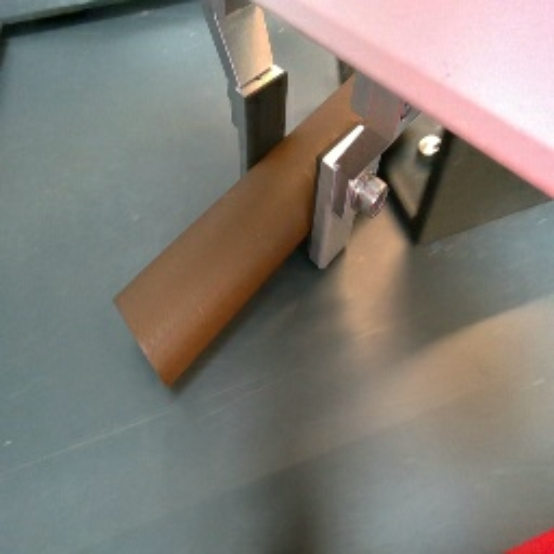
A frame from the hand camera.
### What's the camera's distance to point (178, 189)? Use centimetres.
Around 16.9 centimetres

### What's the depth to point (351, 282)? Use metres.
Around 0.140 metres

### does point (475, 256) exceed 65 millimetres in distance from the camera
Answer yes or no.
Yes

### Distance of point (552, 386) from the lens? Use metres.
Around 0.117 metres

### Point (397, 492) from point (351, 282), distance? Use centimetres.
Around 6.1 centimetres

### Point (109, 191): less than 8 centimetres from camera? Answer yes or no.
No

